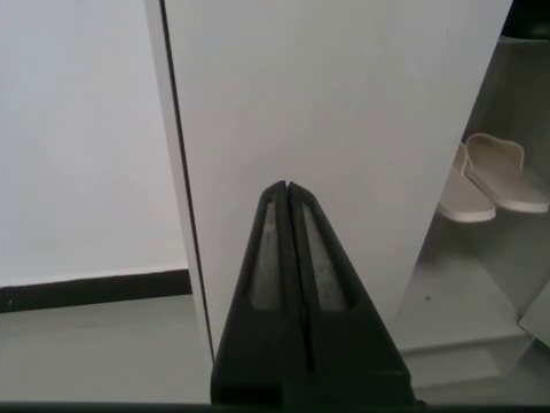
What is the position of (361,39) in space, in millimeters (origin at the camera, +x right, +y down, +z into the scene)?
(56, -109, 248)

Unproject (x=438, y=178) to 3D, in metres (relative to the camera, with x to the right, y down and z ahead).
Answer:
(0.144, -0.025, 0.341)

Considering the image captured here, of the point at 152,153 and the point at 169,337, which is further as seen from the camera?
the point at 169,337

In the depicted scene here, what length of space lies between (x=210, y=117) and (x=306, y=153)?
0.262 feet

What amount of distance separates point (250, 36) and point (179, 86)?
54mm

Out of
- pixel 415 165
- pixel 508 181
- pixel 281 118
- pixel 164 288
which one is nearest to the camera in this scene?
pixel 281 118

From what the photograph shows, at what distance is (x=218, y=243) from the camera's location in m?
0.33

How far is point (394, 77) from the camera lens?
10.65 inches

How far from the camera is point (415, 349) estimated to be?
553mm

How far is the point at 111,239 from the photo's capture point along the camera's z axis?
2.161 feet

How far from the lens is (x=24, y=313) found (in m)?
0.71

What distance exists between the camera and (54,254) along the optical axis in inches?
25.79

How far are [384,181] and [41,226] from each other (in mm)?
572

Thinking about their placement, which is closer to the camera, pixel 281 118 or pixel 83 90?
pixel 281 118

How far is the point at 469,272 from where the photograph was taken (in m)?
0.66

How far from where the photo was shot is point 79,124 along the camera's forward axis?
1.732 ft

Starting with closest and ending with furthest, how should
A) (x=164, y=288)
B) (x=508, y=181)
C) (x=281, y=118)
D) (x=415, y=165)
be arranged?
(x=281, y=118)
(x=415, y=165)
(x=508, y=181)
(x=164, y=288)

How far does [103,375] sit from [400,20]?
681 mm

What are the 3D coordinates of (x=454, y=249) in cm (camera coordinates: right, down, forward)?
(32.4, 7.8, 69.6)

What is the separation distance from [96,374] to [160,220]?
290 mm

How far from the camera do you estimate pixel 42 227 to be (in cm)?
61.8

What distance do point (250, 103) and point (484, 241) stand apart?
571 mm

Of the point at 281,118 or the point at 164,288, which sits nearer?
the point at 281,118
